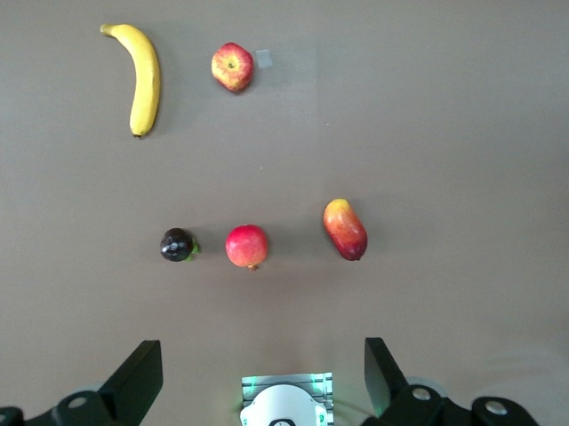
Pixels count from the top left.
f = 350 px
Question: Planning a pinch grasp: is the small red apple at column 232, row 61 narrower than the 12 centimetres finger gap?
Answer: Yes.

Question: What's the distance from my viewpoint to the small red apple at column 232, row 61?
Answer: 55.7 centimetres.

